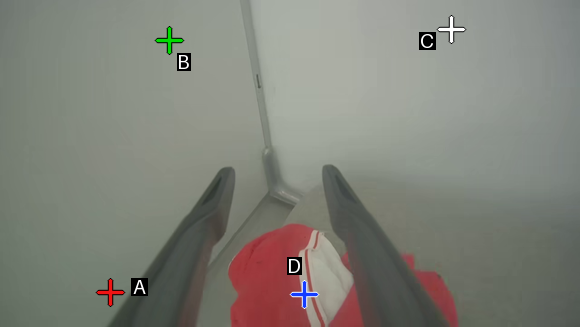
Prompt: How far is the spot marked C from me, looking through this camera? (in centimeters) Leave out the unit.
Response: 35.5

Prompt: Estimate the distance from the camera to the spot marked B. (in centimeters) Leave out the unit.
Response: 35.0

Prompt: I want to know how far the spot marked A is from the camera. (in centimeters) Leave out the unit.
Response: 36.6

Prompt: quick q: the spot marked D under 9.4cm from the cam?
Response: nope

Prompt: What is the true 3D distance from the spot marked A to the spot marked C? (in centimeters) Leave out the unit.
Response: 73.2

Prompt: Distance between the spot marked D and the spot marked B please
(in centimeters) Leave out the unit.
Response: 40.9

